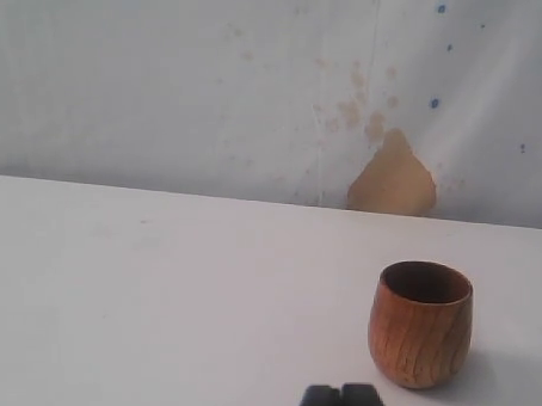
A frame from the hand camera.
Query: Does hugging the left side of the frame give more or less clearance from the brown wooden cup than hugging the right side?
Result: more
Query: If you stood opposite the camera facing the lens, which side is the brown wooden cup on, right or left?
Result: left
